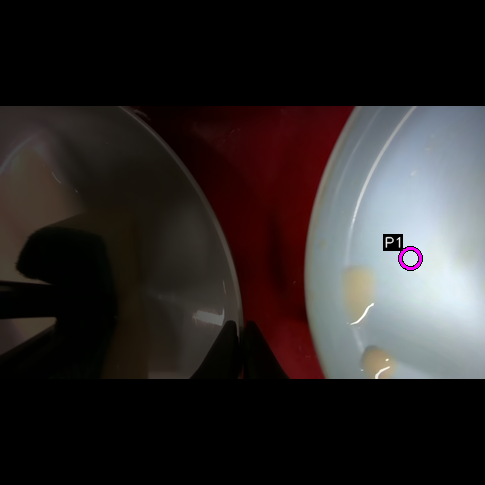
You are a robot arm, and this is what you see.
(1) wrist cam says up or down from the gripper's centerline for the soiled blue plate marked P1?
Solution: up
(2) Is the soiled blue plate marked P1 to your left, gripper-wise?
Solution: no
